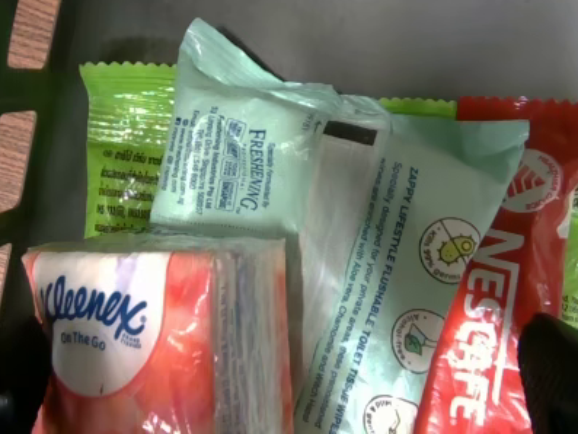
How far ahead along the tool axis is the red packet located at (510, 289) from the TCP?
0.6in

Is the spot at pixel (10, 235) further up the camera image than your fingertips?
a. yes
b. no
a.

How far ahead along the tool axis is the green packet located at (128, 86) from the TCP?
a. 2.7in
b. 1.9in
b.

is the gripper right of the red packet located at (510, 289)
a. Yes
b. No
b.

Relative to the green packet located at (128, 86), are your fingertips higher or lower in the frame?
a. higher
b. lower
b.

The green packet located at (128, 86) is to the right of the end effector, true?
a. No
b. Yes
a.

